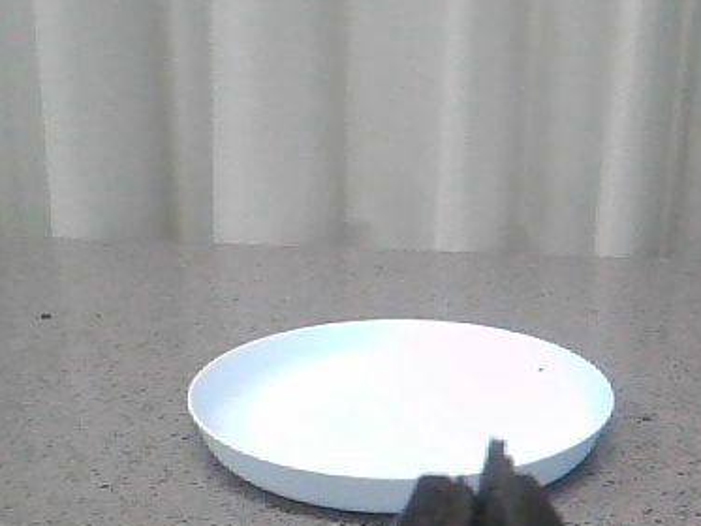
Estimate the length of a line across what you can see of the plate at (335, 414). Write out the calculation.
Physical span ≈ 17.2 cm
Opposite edges: (192, 416), (609, 416)
Apparent span = 609 − 192 = 417 px
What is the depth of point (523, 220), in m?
0.771
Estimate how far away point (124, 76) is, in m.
0.727
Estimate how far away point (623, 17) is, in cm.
70.6
